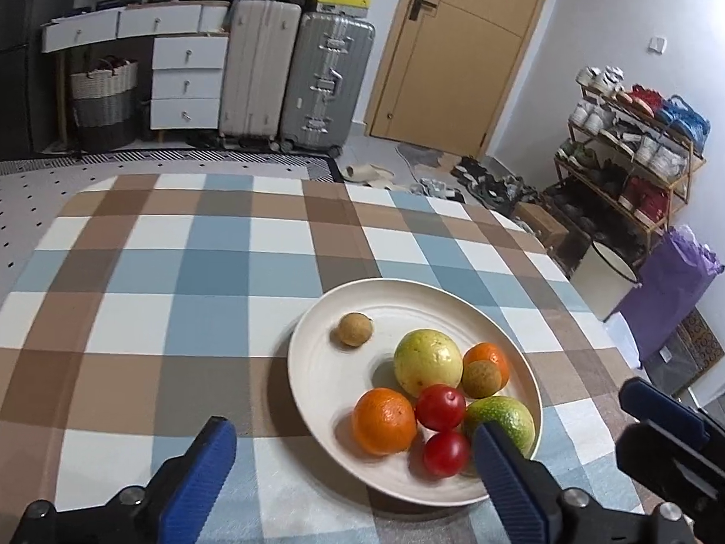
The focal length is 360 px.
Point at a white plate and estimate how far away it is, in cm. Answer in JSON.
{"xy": [329, 377], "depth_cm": 25.4}
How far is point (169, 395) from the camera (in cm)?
21.5
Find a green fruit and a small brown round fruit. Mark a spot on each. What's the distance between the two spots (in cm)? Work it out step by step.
Green fruit: at (428, 358), depth ≈ 23.1 cm
Small brown round fruit: at (483, 377), depth ≈ 23.5 cm
Offset in the image plane ≈ 4.3 cm
Depth offset = 23.5 - 23.1 = 0.4 cm
Straight-line distance = sqrt(offset in the image plane^2 + depth offset^2) = sqrt(4.3^2 + 0.4^2) = 4.3 cm
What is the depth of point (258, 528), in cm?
17.4
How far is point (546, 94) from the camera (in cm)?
173.1
